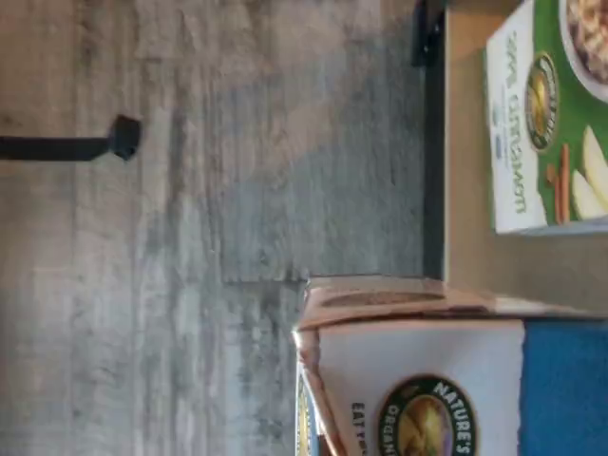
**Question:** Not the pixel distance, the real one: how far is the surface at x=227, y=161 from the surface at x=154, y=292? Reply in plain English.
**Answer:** Between the surface at x=227, y=161 and the surface at x=154, y=292, the distance is 11.8 cm.

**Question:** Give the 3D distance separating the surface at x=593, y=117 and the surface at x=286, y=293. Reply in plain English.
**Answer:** A straight line from the surface at x=593, y=117 to the surface at x=286, y=293 would be 26.4 cm long.

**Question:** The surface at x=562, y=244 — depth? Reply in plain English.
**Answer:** Looking through the camera, the surface at x=562, y=244 is about 37.6 cm away.

